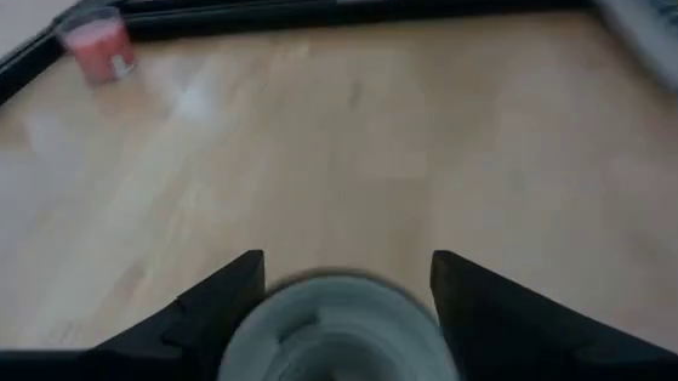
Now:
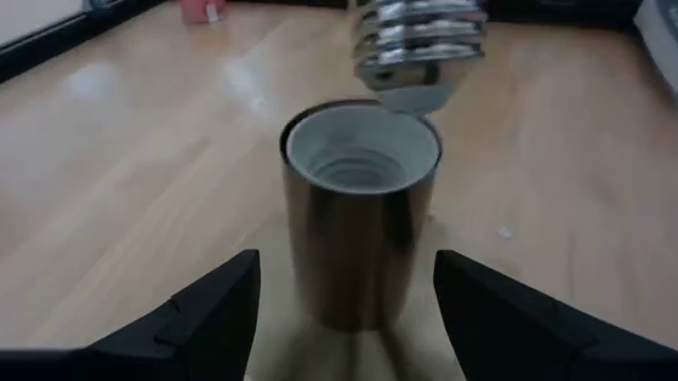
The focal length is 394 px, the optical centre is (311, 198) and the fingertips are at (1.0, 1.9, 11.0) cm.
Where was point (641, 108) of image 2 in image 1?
[634, 108]
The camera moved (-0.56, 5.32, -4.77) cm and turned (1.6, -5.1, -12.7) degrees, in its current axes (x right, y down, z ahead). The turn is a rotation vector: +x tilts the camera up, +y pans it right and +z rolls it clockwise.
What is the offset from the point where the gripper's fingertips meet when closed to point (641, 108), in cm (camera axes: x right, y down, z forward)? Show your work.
Match in image 1: (634, 108)
Lens distortion: small
Without the rotation = (634, 108) rotated by (-1.6, 5.1, 12.7) degrees = (708, 195)
Disparity in y = 195 - 108 = 87 px
Pixels from centre = 195 - 198 = -3 px
Depth = (focal length * move down - pixels from centre * move ahead) / disparity = (394 * 5.32 - (-3) * (-4.77)) / 87 = (2096.08 - 14.31) / 87 = 2081.77 / 87 = 23.9 cm
Right of the camera: about 20.3 cm
Down from the camera: about -5.6 cm
Offset = (right, down, depth) - fingertips = (20.3, -5.6, 23.9) - (1.0, 1.9, 11.0) = (19.3, -7.5, 12.9) cm
Would the fingertips close on that exact spot? no
